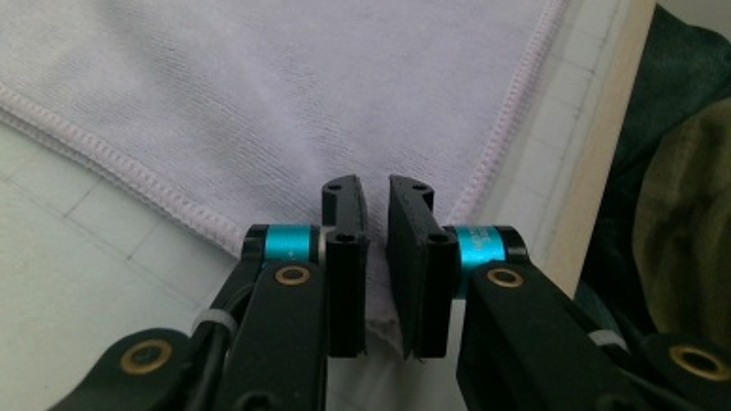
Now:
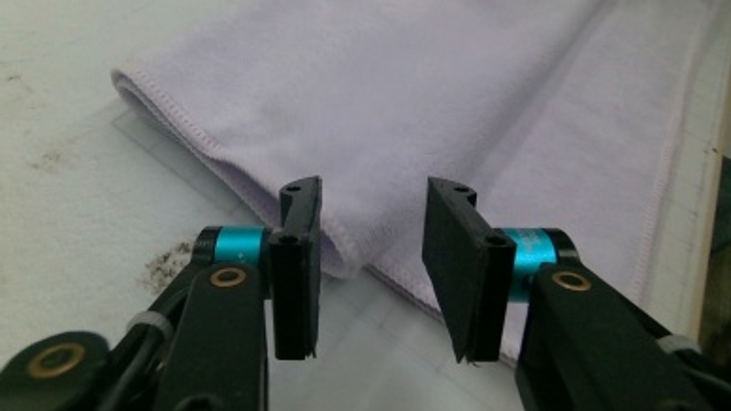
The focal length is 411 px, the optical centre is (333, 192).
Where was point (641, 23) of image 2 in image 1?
out of view
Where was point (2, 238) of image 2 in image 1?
out of view
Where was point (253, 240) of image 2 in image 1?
on the gripper
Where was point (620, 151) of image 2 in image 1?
[500, 5]
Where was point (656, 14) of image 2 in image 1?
out of view
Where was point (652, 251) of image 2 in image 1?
[525, 121]
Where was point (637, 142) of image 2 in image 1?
out of view
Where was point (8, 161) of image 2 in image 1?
out of view
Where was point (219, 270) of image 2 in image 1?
on the gripper
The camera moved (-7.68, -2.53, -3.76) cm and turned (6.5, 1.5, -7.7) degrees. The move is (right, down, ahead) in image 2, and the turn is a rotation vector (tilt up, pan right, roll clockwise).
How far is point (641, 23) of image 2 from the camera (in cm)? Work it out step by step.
In image 1: out of view, so can't triangulate
Depth by eye ≈ 28.0 cm
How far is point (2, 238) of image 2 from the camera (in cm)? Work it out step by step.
In image 1: out of view, so can't triangulate
Depth by eye ≈ 14.4 cm
